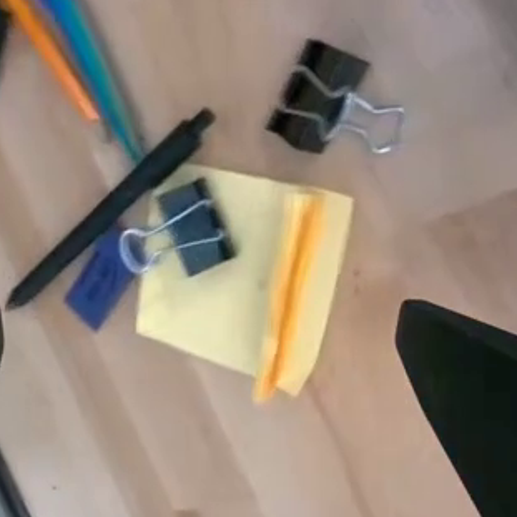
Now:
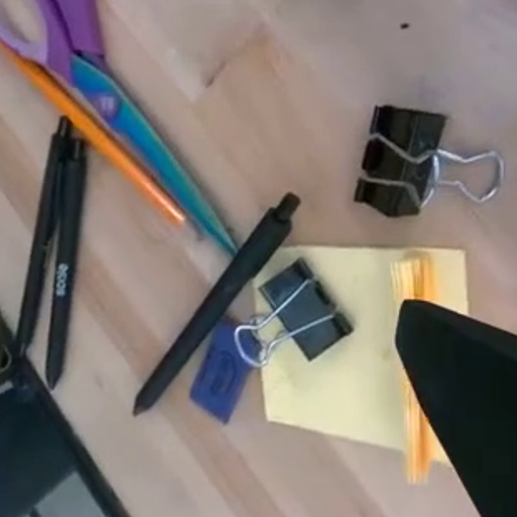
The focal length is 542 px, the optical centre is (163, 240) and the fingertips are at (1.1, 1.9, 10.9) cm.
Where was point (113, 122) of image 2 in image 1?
out of view
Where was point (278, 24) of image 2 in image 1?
out of view
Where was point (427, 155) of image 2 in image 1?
[342, 92]
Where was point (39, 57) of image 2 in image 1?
out of view
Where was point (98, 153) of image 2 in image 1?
[21, 31]
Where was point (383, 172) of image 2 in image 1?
[299, 105]
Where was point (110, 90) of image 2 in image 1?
out of view
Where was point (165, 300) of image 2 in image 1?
[60, 197]
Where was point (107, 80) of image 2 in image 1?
out of view
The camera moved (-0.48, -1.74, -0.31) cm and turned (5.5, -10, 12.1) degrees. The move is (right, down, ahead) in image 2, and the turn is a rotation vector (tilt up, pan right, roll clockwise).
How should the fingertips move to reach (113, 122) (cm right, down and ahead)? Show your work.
Match in image 1: out of view, so can't triangulate
Depth by eye: about 23.7 cm
Right of the camera = (x - centre x) * depth / focal length = (113 - 163) * 23.7 / 542 = -2.2 cm
Down from the camera = (y - centre y) * depth / focal length = (122 - 240) * 23.7 / 542 = -5.2 cm
Offset = (right, down, depth) - fingertips = (-2.2, -5.2, 23.7) - (1.1, 1.9, 10.9) = (-3.3, -7.1, 12.8) cm
Would the fingertips close on that exact spot? no
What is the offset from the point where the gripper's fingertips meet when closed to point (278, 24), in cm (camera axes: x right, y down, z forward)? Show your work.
Match in image 1: out of view, so can't triangulate
Depth by eye: about 19.2 cm
Right of the camera = (x - centre x) * depth / focal length = (278 - 163) * 19.2 / 542 = 4.1 cm
Down from the camera = (y - centre y) * depth / focal length = (24 - 240) * 19.2 / 542 = -7.7 cm
Offset = (right, down, depth) - fingertips = (4.1, -7.7, 19.2) - (1.1, 1.9, 10.9) = (3.0, -9.6, 8.3) cm
Would the fingertips close on that exact spot? no
